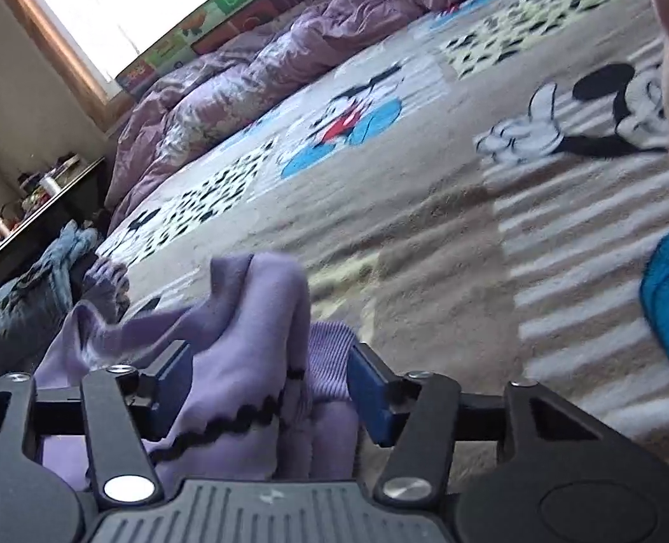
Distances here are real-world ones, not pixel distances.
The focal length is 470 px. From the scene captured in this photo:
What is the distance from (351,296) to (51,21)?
206.8cm

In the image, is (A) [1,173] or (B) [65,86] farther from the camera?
(A) [1,173]

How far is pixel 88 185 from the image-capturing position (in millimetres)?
1899

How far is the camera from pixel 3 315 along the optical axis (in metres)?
0.45

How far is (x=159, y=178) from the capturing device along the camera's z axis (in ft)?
4.55

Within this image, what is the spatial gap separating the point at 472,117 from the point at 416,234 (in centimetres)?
16.4

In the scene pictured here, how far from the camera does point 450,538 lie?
50mm

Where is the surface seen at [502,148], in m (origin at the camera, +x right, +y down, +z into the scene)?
(0.126, -0.089, 0.329)

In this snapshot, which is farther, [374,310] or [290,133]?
[290,133]

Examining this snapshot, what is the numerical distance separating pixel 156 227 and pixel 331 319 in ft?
2.28

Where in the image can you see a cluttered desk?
[21,225]

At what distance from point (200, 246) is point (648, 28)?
0.55 m

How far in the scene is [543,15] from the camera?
518mm

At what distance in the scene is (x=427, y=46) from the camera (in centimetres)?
74.4

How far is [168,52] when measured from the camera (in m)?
1.56

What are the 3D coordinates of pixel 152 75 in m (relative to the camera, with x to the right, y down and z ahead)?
(-0.682, -0.754, 1.613)

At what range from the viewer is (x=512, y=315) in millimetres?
205

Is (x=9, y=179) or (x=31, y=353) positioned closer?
(x=31, y=353)
